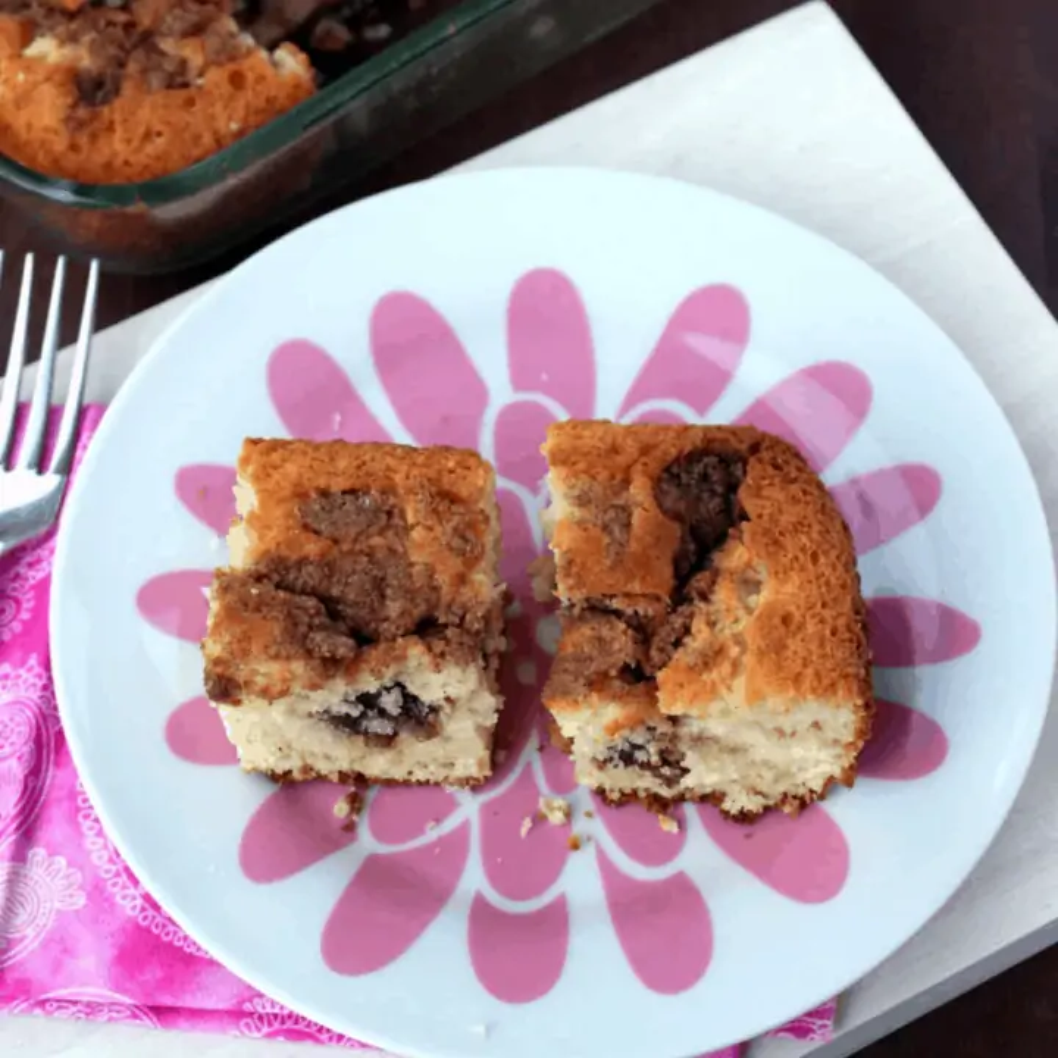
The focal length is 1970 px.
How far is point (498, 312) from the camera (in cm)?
42.7
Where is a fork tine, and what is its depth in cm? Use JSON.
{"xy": [77, 379], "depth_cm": 42.7}
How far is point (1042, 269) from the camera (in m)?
0.47
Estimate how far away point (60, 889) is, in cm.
39.3
